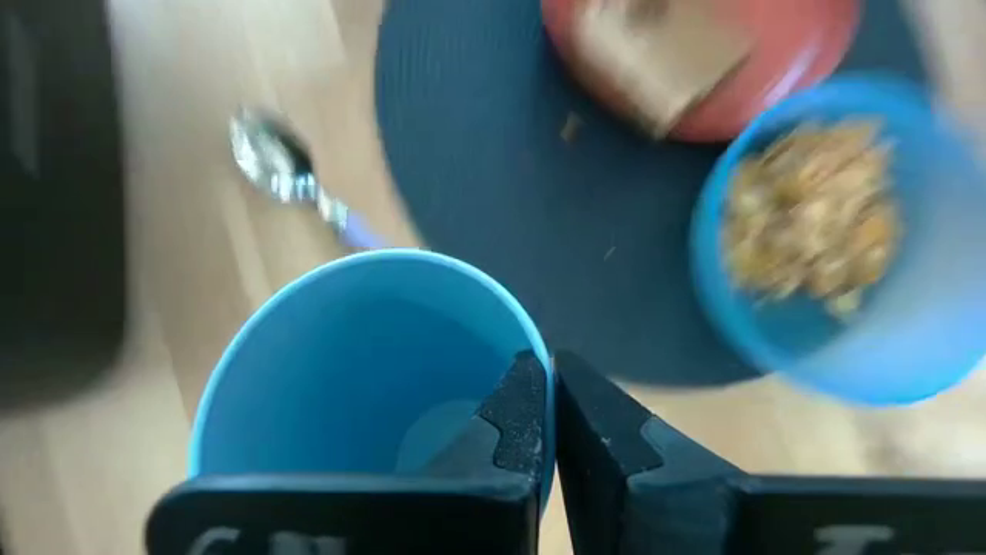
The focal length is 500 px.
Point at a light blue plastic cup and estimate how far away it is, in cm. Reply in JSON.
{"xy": [885, 359], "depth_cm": 26.6}
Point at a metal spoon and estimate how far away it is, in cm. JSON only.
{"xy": [271, 156], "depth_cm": 27.3}
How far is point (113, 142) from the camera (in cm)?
24.2
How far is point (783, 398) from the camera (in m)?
0.303
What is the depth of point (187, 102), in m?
0.269
